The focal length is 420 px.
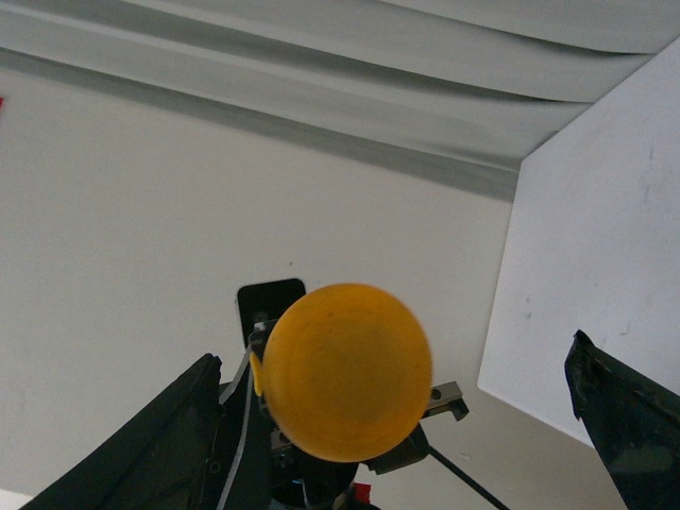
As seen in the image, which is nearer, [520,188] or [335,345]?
[335,345]

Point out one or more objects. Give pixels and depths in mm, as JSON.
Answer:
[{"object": "yellow cap", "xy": [346, 373], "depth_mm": 87}]

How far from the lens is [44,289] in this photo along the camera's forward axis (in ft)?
2.688

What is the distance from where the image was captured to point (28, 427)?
0.796m

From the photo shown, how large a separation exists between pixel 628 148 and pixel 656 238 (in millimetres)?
144

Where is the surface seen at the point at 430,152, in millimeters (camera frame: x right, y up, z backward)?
(186, 222, -872)

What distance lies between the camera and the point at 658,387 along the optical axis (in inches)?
3.15

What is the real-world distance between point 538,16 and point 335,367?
530 millimetres

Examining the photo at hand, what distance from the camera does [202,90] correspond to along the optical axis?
2.597 ft

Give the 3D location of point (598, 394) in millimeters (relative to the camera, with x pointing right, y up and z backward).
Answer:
(54, -28, -87)

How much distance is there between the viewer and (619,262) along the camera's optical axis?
50.3 centimetres

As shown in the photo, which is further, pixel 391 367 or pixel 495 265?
pixel 495 265

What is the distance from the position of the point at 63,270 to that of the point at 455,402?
858mm

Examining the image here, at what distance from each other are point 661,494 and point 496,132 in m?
0.763

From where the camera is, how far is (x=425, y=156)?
0.867m

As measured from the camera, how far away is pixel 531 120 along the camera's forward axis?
0.697 m

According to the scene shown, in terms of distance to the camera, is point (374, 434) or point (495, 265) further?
point (495, 265)

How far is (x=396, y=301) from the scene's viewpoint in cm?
9.6
